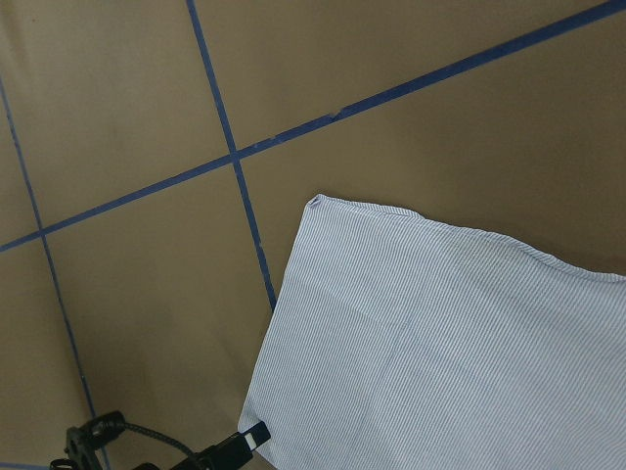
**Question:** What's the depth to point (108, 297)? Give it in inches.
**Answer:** 25.3 inches.

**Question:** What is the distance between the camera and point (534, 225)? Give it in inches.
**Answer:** Roughly 14.6 inches from the viewpoint.

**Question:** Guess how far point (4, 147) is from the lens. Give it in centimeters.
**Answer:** 71.3 centimeters.

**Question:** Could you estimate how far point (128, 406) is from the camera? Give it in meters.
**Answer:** Roughly 0.656 meters.

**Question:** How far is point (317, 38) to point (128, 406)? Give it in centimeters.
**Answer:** It's about 56.2 centimeters.

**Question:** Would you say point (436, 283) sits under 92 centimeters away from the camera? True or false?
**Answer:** true

